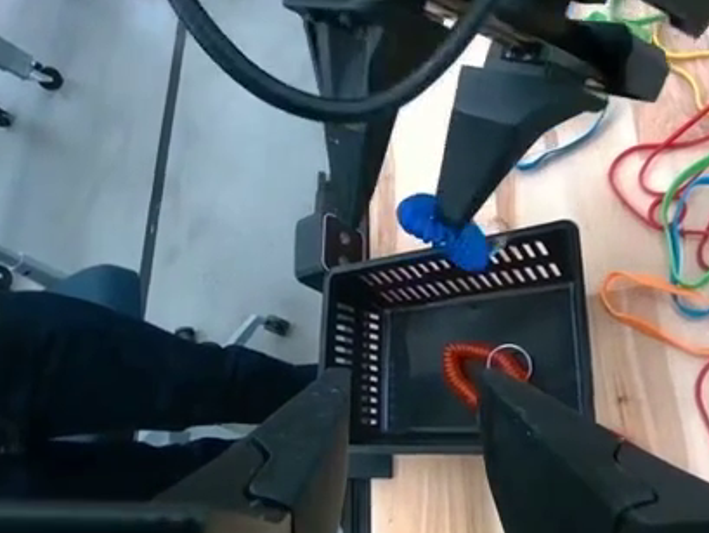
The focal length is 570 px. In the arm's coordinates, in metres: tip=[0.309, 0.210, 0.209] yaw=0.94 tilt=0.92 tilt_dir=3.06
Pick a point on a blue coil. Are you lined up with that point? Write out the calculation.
Blue coil: pixel (439, 235)
Spot straight below the gripper: (636, 470)
Offset right in the image ≈ -0.038 m
Offset up in the image ≈ 0.086 m
Image right, in the arm's axes = (cos(yaw), sin(yaw)) = (cos(0.94), sin(0.94)) = (0.590, 0.808)
Image up, in the arm's axes = (-sin(yaw), cos(yaw)) = (-0.808, 0.590)
Move = offset right * image right + offset up * image up = -0.038 * (0.590, 0.808) + 0.086 * (-0.808, 0.590) = (-0.092, 0.020) m
New position = tip + move = (0.309, 0.210) + (-0.092, 0.020) = (0.217, 0.230) m
Length of the move = sqrt((-0.092)^2 + 0.020^2) = 0.094 m
Lined up (within 0.02 m)? 0.094 >= 0.02, so no
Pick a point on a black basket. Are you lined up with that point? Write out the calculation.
Black basket: pixel (461, 355)
Spot straight below the gripper: (636, 470)
Offset right in the image ≈ -0.086 m
Offset up in the image ≈ 0.071 m
Image right, in the arm's axes = (cos(yaw), sin(yaw)) = (cos(0.94), sin(0.94)) = (0.590, 0.808)
Image up, in the arm's axes = (-sin(yaw), cos(yaw)) = (-0.808, 0.590)
Move = offset right * image right + offset up * image up = -0.086 * (0.590, 0.808) + 0.071 * (-0.808, 0.590) = (-0.108, -0.028) m
New position = tip + move = (0.309, 0.210) + (-0.108, -0.028) = (0.201, 0.182) m
Length of the move = sqrt((-0.108)^2 + (-0.028)^2) = 0.112 m
Lined up (within 0.02 m)? 0.112 >= 0.02, so no
